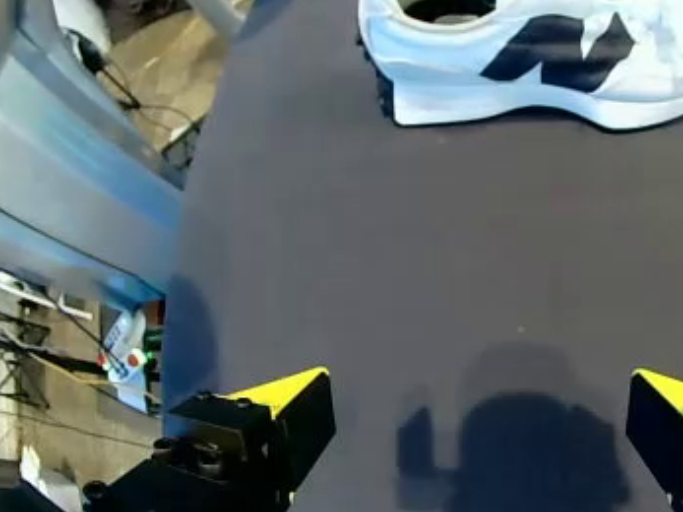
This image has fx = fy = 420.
Find out if the shoe at (544, 38) is farther than 30 centimeters from the camera
(A) No
(B) Yes
Answer: A
How far is the point at (209, 251) located from the shoe at (544, 38)?
(A) 29.6 centimeters
(B) 9.8 centimeters
(C) 17.0 centimeters
(D) 5.6 centimeters
Answer: A
What distance is there between the point at (207, 266) and the point at (329, 24)?
(A) 25.8 centimeters
(B) 10.7 centimeters
(C) 16.6 centimeters
(D) 40.2 centimeters
Answer: A
Which is closer: the point at (209, 251), the point at (640, 384)?
(A) the point at (640, 384)
(B) the point at (209, 251)
Answer: A
